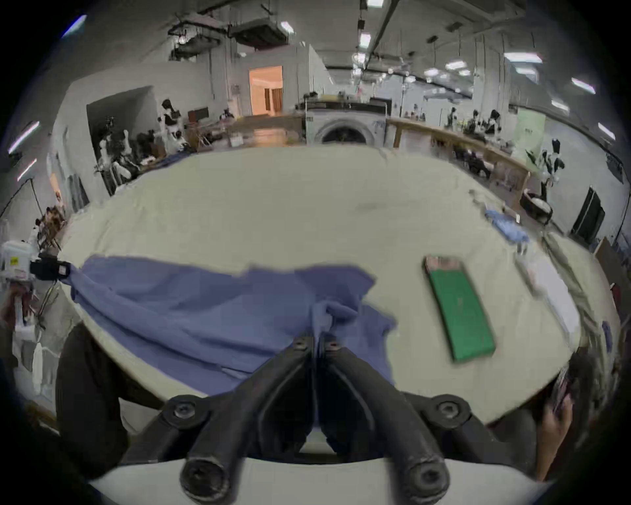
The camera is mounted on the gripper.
I'm wondering how far point (197, 187) is from point (291, 193).
(A) 13.8 inches (B) 4.0 inches (C) 7.4 inches (D) 2.1 inches
(A)
Point (197, 187) and point (471, 215): which of them is farther from the lens?
(A) point (471, 215) (B) point (197, 187)
(B)
What's the distance from my viewpoint to point (267, 97)?
(A) 178.9 inches (B) 420.9 inches (C) 274.4 inches
(A)
Estimate the camera's range to point (208, 376).
(A) 4.9 inches (B) 8.3 inches (C) 14.1 inches
(A)
How far does point (208, 376) sit from point (471, 215)?
(A) 13.4 inches (B) 7.5 inches (C) 24.1 inches
(C)
